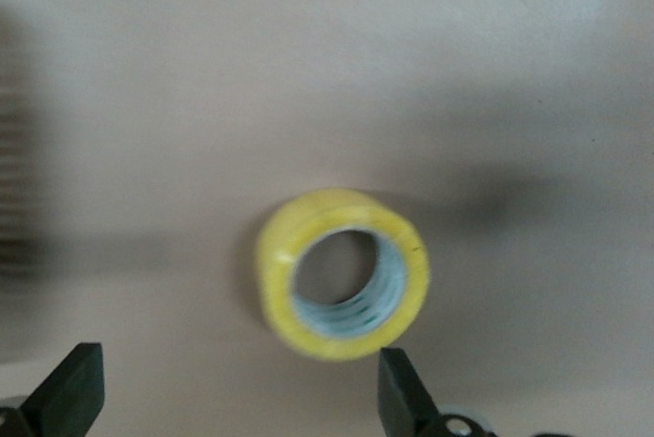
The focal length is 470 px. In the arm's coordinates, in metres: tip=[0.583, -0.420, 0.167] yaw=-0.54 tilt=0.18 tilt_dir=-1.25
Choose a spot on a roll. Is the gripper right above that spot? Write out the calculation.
Roll: pixel (348, 329)
Going straight down, the gripper lands at: (222, 233)
Offset right in the picture ≈ 0.083 m
Offset up in the picture ≈ -0.065 m
Picture right, in the arm's axes = (cos(yaw), sin(yaw)) = (cos(-0.54), sin(-0.54)) = (0.858, -0.514)
Picture up, in the arm's axes = (-sin(yaw), cos(yaw)) = (0.514, 0.858)
Move = offset right * picture right + offset up * picture up = 0.083 * (0.858, -0.514) + (-0.065) * (0.514, 0.858) = (0.038, -0.098) m
New position = tip + move = (0.583, -0.420) + (0.038, -0.098) = (0.621, -0.518) m
Length of the move = sqrt(0.038^2 + (-0.098)^2) = 0.105 m
Lined up (within 0.02 m)? 0.105 >= 0.02, so no
